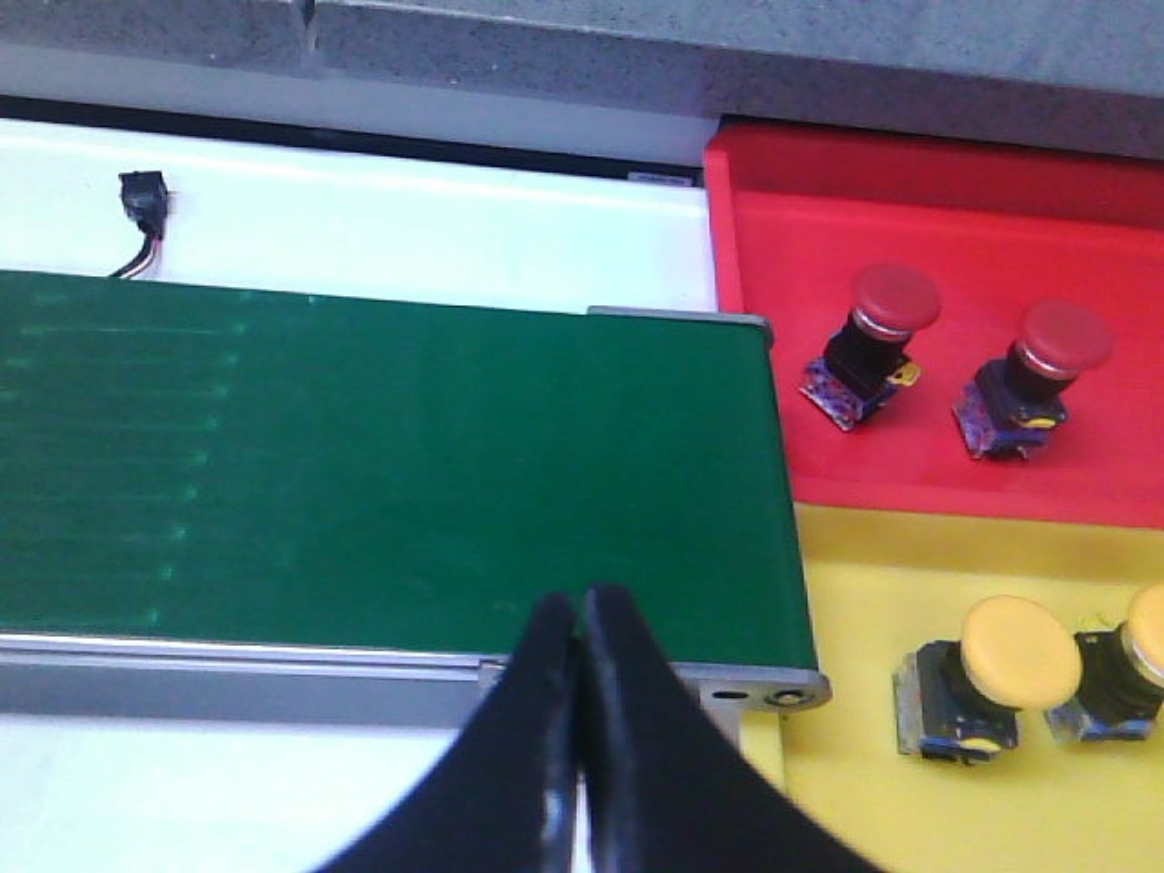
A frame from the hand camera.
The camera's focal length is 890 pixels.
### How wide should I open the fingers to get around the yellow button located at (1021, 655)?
Best guess: 36 mm.

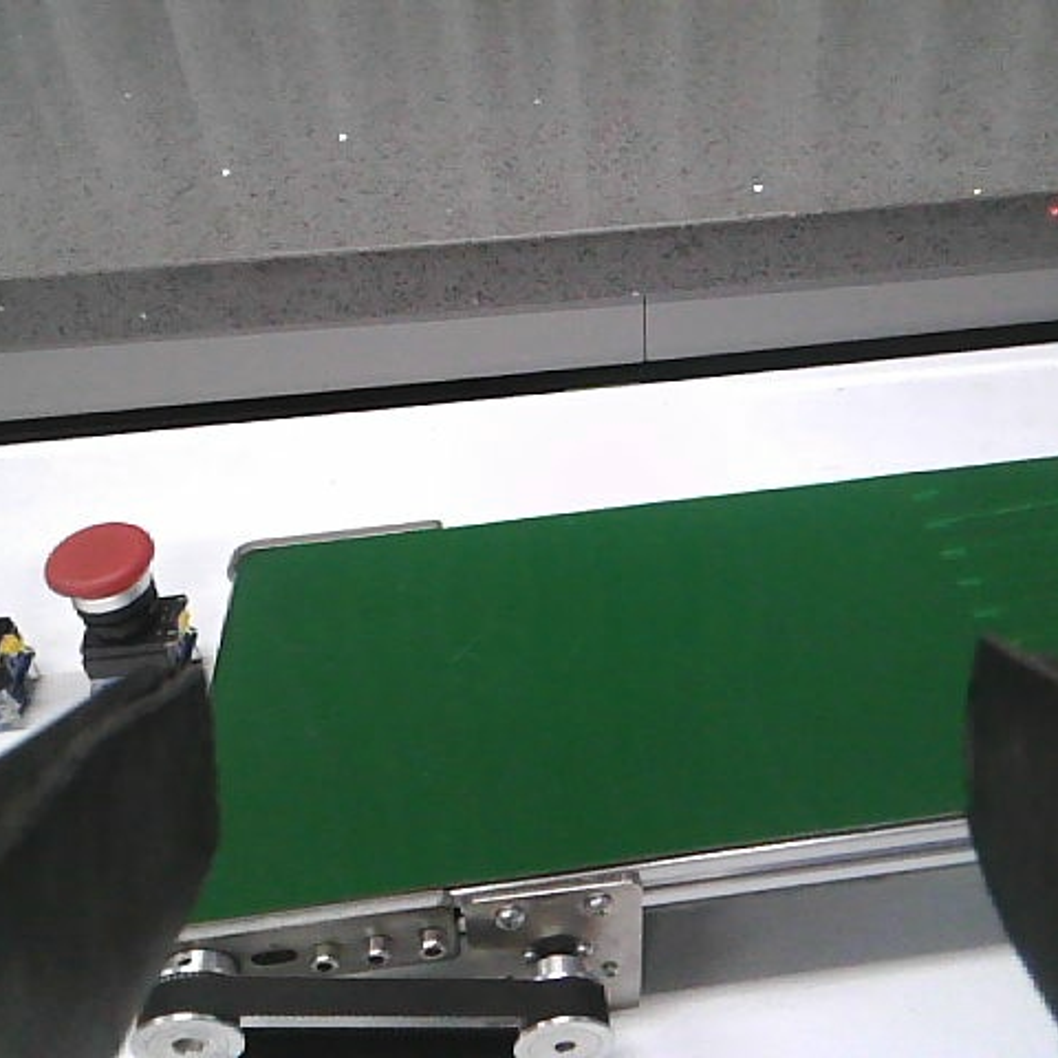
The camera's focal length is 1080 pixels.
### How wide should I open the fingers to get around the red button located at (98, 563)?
Best guess: 38 mm.

